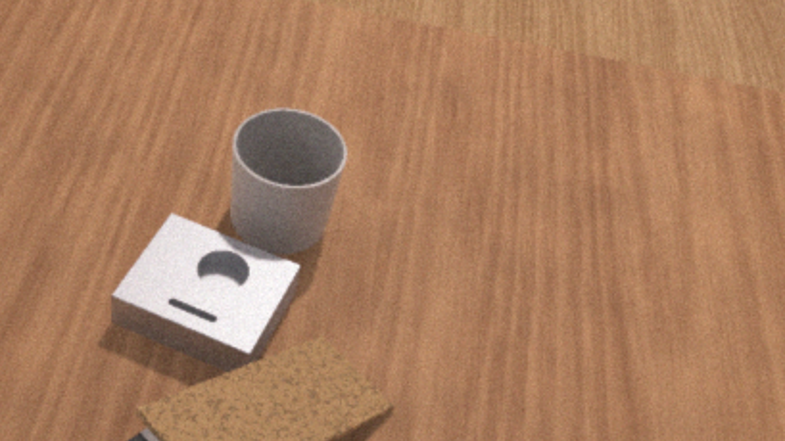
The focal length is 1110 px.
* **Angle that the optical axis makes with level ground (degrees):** 46
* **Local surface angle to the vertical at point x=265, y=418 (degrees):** 70
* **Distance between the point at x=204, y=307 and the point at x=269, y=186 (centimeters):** 9
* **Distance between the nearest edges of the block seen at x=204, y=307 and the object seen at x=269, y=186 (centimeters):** 2
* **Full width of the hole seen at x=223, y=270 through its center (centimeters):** 3
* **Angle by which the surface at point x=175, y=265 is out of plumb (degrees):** 90
